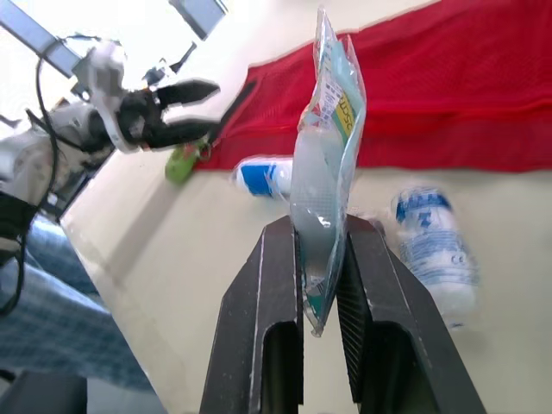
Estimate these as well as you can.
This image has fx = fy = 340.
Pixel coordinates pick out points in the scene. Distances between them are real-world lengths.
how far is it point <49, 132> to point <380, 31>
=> 13.6 inches
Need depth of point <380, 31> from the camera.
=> 12.8 inches
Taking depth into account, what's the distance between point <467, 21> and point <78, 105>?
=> 14.8 inches
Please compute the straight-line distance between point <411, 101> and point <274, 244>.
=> 8.6 inches
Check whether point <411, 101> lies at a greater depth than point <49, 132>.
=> nope
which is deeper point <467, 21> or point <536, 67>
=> point <467, 21>
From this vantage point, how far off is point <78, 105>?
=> 14.1 inches
